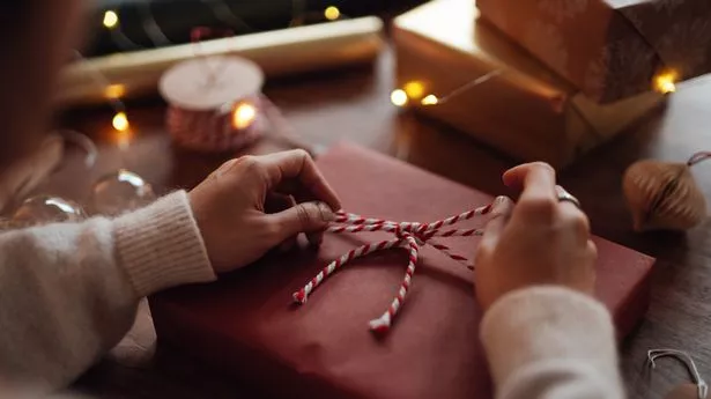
How far apart are the spool of twine at (213, 102) and the clear glass ornament at (46, 212) in real space, point to point?
Answer:
About 15.1 cm
Identify whichever of the twine bow and the point at (561, 329) lies farther from the camera.
Answer:
The twine bow
Which one is closer to the lens, the point at (387, 274) or the point at (155, 68), in this image?
Answer:
The point at (387, 274)
